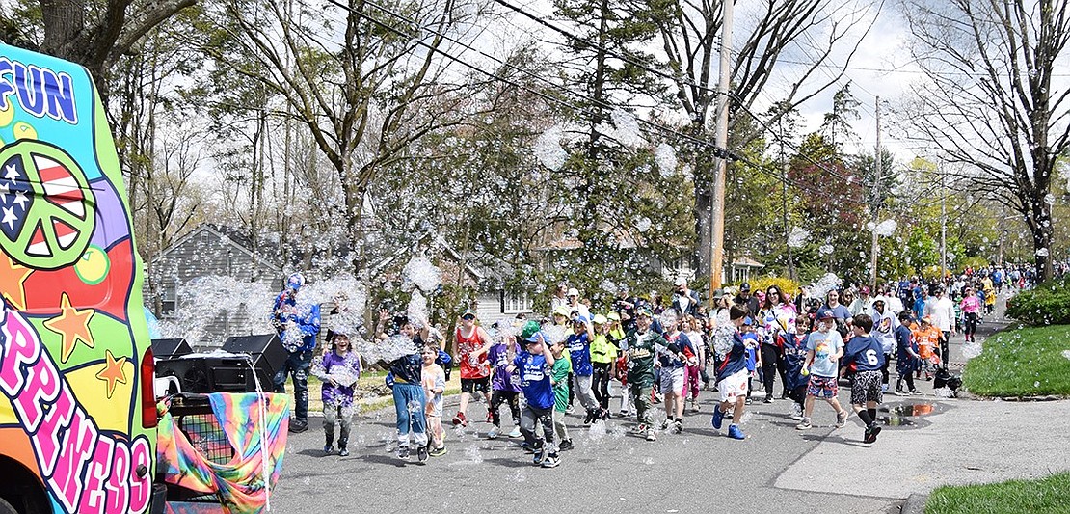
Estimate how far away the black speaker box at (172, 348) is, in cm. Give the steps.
Opposite edges: (152, 350), (191, 347)
Physical size ~ 26.9 cm
Apparent size = sqrt((191 - 152)**2 + (350 - 347)**2) = 39 px
Focal length ~ 930 px
Distance from the camera = focal length * physical size / apparent size = 930 * 26.9 / 39 = 641.5 cm
